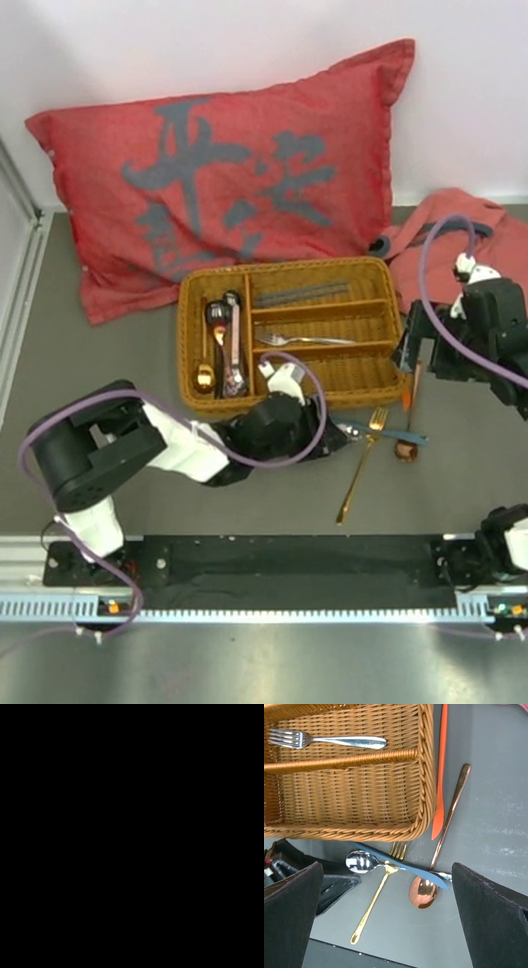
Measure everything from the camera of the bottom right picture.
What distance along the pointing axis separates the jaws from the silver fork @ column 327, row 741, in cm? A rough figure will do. 24 centimeters
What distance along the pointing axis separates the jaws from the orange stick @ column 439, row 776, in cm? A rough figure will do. 17 centimeters
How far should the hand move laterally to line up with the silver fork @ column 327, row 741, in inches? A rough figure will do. left 4 inches
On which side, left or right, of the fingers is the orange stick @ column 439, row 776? right
